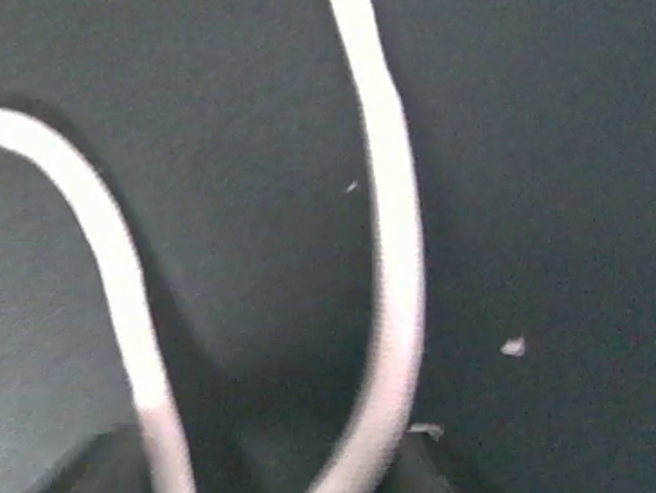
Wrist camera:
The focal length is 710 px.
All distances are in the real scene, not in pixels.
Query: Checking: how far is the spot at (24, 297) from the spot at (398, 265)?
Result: A straight line from the spot at (24, 297) to the spot at (398, 265) would be 0.055 m long.
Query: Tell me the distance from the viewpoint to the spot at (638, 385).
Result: Looking through the camera, the spot at (638, 385) is about 0.102 m away.
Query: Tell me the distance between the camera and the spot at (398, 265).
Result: The z-distance from the camera to the spot at (398, 265) is 0.099 m.
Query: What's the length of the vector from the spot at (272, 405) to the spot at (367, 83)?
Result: The real-world distance between the spot at (272, 405) and the spot at (367, 83) is approximately 0.048 m.
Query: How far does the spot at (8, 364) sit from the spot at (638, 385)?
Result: Measured in 3D, the distance from the spot at (638, 385) to the spot at (8, 364) is 0.090 m.
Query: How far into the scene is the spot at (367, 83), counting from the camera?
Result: Relative to the camera, the spot at (367, 83) sits at a depth of 0.101 m.
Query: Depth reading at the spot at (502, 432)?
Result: The distance between the lens and the spot at (502, 432) is 0.101 m.
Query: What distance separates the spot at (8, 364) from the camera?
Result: The image puts the spot at (8, 364) at a depth of 0.101 m.
